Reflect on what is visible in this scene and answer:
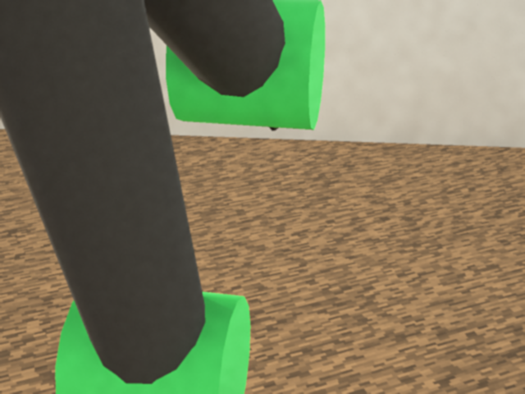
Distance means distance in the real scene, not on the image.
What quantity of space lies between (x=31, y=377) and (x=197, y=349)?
5.936ft

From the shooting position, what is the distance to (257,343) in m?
2.183

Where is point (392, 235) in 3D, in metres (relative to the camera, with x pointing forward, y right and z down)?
(2.760, 0.472, 0.139)

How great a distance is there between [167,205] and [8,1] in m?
0.115

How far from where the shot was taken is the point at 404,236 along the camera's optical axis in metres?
2.749

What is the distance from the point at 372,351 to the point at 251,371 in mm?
352

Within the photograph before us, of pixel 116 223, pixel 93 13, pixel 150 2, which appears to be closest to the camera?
pixel 93 13

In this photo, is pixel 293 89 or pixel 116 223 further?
pixel 293 89

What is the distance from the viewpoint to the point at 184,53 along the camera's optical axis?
0.396 meters

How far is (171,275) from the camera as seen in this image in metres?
0.343

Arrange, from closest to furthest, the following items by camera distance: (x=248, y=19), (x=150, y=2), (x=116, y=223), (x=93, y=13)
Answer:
(x=93, y=13), (x=116, y=223), (x=150, y=2), (x=248, y=19)

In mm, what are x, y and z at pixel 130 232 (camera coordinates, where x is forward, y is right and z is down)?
(311, -54, 15)

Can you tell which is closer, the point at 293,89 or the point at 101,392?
the point at 101,392

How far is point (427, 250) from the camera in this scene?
8.721 feet

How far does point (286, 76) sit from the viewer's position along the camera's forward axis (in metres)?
0.449

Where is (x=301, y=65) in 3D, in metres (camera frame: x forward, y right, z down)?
(0.445, 0.023, -0.077)

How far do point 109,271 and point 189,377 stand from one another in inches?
3.54

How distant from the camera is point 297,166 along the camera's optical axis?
10.907 ft

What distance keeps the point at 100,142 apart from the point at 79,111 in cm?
1.6

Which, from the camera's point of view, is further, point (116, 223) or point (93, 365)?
point (93, 365)

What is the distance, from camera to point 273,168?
10.830ft

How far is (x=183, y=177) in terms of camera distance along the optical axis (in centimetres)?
321.8

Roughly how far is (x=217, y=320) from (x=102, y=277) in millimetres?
88
